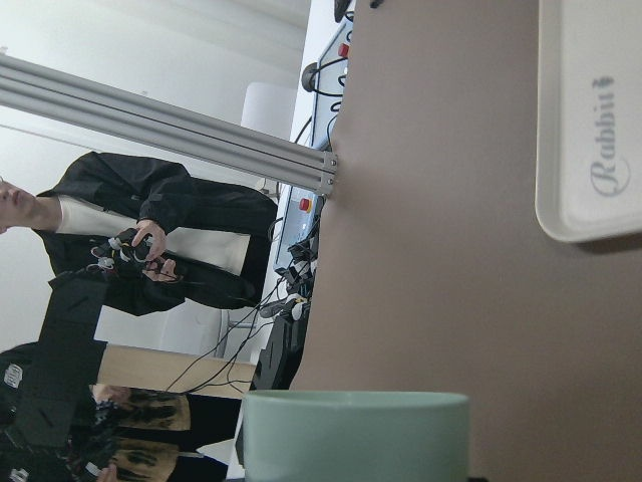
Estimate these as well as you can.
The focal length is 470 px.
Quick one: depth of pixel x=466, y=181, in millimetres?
440 millimetres
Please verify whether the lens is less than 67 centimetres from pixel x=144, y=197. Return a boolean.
false
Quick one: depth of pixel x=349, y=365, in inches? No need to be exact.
23 inches
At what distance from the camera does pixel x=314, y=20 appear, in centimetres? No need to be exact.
152 centimetres
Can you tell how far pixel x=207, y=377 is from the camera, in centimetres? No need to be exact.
124 centimetres
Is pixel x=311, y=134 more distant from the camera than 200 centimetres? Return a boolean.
false
